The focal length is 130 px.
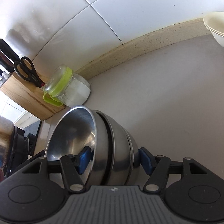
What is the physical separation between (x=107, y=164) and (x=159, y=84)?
6.81 inches

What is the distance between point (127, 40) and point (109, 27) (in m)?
0.05

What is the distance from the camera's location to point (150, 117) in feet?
0.63

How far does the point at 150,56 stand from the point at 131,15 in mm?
104

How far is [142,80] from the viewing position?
0.24 metres

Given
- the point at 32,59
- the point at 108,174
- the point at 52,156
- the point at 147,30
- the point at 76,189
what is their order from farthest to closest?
the point at 32,59 > the point at 147,30 > the point at 52,156 > the point at 108,174 > the point at 76,189

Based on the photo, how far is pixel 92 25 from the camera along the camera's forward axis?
0.787 ft

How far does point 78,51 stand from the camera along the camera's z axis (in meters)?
0.30

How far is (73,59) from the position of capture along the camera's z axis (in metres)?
0.33

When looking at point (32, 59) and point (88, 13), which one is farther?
point (32, 59)

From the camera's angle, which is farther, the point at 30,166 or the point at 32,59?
the point at 32,59

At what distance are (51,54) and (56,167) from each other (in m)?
0.33

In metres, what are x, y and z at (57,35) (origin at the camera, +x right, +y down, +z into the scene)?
(-0.137, -0.194, 0.259)

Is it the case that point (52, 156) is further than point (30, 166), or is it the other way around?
point (52, 156)

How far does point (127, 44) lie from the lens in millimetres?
271

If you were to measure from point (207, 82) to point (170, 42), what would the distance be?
0.14 meters

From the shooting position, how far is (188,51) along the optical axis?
0.674 ft

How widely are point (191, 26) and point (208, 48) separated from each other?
6.4 centimetres

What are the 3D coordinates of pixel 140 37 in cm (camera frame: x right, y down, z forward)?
(6.5, -17.2, 25.3)

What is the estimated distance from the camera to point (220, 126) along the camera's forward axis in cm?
12.0

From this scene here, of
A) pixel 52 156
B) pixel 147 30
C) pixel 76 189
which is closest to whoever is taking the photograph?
pixel 76 189

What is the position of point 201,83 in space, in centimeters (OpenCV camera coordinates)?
(14.1, -4.8, 16.4)

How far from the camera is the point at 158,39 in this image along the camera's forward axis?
0.24m
